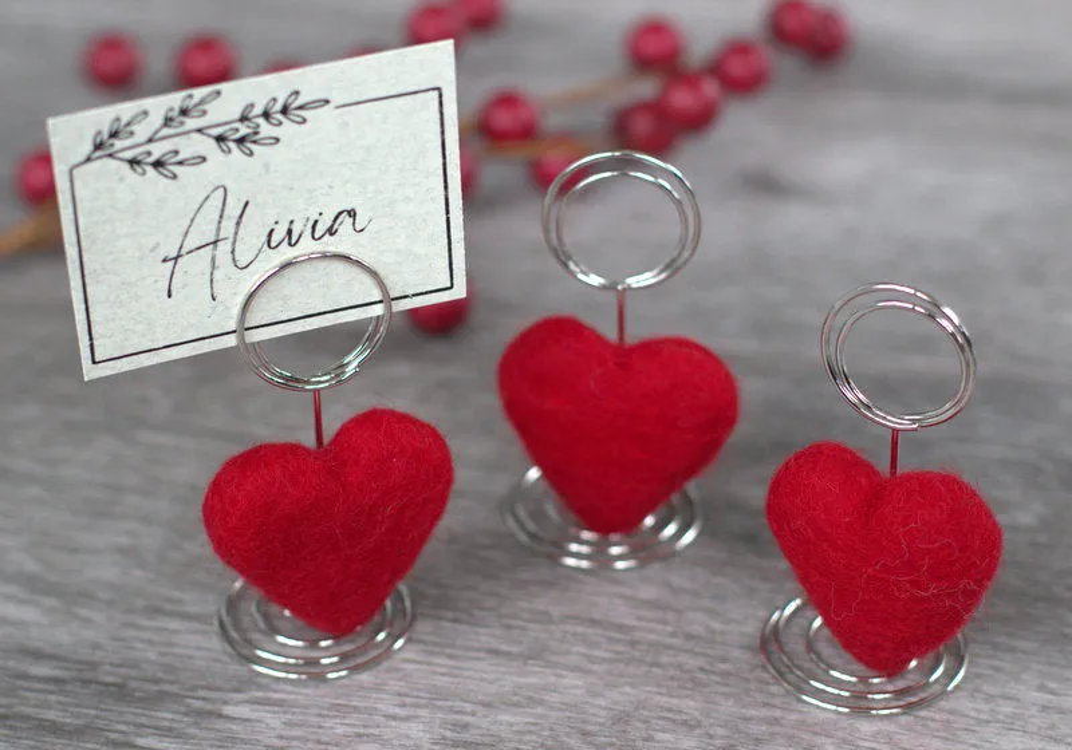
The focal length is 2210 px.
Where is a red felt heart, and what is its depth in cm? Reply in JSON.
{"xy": [331, 516], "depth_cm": 42.9}
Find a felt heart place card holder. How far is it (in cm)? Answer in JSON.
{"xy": [263, 272], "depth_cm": 42.7}
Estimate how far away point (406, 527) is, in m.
0.440
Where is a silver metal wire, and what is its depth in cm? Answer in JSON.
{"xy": [784, 624], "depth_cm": 46.0}
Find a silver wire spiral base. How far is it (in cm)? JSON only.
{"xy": [846, 686], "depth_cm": 44.1}
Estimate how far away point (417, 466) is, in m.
0.435
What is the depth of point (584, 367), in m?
0.467
